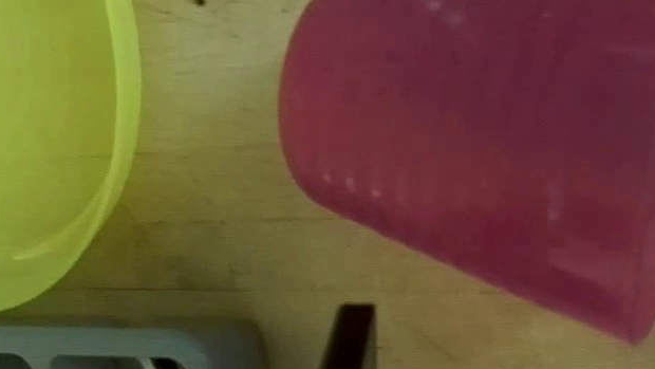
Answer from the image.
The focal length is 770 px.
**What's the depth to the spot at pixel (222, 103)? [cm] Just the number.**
24.1

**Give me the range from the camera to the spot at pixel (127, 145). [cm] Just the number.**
24.4

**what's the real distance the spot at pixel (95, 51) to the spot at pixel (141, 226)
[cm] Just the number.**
5.7

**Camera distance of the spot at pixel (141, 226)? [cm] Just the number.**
26.9

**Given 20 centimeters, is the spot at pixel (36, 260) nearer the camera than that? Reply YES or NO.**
NO.

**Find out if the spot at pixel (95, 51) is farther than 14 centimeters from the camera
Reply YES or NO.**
YES.

